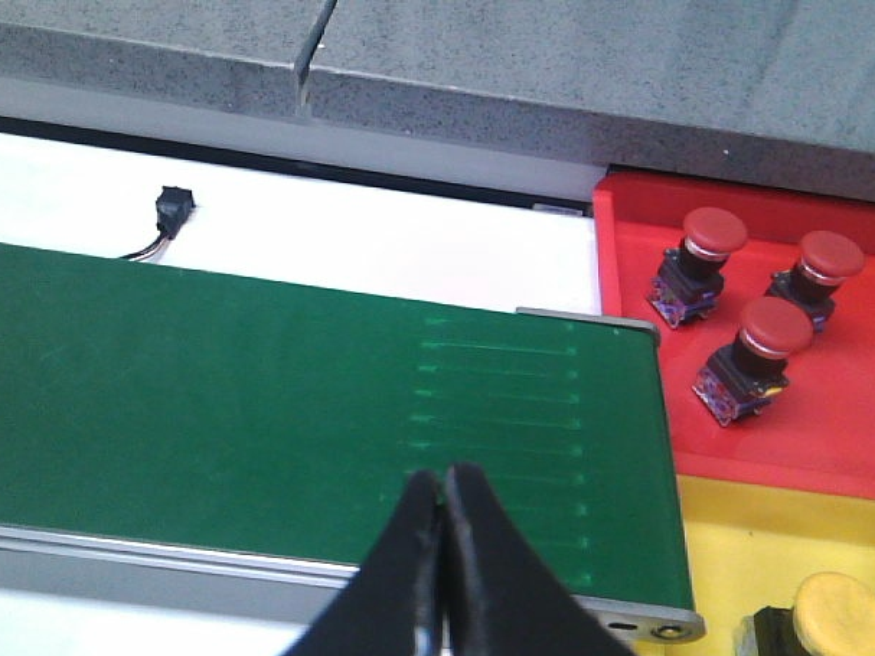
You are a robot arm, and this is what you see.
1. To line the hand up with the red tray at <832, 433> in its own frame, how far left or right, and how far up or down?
right: 23.1 centimetres, down: 13.8 centimetres
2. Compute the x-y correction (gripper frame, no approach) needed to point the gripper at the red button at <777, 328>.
right: 17.4 centimetres, down: 6.1 centimetres
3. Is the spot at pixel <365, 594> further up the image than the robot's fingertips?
no
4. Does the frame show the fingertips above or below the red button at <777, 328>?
below
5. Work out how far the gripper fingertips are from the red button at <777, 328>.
around 31.6 centimetres
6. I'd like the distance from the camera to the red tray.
around 42.9 centimetres
